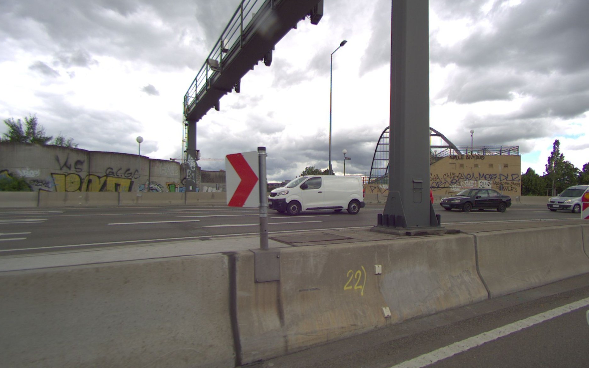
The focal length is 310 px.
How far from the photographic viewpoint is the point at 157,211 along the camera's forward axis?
14161 millimetres

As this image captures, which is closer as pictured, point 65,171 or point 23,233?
point 23,233

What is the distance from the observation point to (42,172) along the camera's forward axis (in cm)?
2028

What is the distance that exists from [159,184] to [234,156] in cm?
2725

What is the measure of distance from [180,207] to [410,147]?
47.3 ft

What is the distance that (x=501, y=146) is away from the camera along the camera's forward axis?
2997 cm

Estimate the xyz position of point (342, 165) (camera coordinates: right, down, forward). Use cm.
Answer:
(496, -184, 3204)

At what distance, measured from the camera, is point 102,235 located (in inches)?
319

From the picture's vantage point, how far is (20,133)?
67.5 ft

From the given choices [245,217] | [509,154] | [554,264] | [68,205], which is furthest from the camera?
[509,154]

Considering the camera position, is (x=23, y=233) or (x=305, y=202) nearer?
(x=23, y=233)

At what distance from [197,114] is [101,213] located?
27.5 ft

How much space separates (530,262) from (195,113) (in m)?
18.3

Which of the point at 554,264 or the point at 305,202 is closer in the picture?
the point at 554,264

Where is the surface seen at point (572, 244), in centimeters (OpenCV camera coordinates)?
(534, 112, 589)

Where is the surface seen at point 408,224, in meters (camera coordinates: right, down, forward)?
(1.65, 0.57, 4.50)

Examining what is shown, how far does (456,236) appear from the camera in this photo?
13.8 ft

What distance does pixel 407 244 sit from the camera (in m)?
3.73

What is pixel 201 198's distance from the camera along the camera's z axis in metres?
19.5

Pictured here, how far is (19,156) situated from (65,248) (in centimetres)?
1815

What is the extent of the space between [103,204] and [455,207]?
2083 cm

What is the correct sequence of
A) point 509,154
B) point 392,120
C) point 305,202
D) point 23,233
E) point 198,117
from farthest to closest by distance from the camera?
point 509,154
point 198,117
point 305,202
point 23,233
point 392,120

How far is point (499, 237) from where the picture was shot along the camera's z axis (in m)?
4.68
